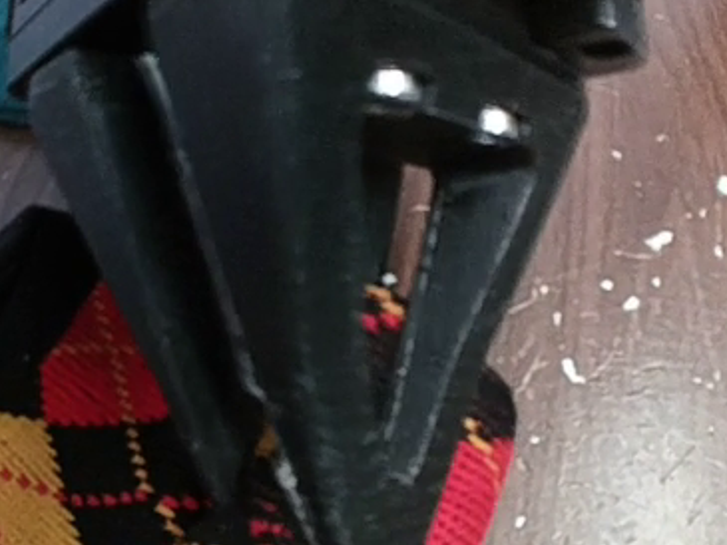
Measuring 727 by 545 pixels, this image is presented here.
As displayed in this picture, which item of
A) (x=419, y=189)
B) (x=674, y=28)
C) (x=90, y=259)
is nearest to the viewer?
(x=90, y=259)

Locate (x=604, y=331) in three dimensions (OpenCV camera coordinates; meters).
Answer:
(0.054, 0.013, 0.144)

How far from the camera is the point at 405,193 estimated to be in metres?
0.168

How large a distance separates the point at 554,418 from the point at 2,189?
15.8 centimetres

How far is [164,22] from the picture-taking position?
0.203 feet

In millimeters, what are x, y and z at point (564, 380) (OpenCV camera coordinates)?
(43, 23, 138)

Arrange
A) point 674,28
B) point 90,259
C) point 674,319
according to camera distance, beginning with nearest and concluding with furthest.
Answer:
point 90,259, point 674,319, point 674,28

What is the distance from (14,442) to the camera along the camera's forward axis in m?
0.113

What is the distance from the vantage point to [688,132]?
182 millimetres

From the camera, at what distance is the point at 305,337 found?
6.8 cm

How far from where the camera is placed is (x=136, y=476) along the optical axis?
112 millimetres

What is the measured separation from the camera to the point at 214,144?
6.4 centimetres

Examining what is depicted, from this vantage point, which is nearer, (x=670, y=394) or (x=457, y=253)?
(x=457, y=253)

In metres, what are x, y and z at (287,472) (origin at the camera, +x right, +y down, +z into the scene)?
(-0.009, 0.025, 0.080)

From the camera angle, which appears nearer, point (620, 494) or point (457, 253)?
point (457, 253)

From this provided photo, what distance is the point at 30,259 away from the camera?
11.7cm

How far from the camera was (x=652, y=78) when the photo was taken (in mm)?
196

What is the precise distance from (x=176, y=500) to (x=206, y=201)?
0.214 ft

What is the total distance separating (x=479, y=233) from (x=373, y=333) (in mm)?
21

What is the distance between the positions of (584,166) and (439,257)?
0.096 m

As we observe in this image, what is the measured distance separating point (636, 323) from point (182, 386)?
105 millimetres

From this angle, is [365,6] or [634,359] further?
[634,359]

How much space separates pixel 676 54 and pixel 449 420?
17.6cm
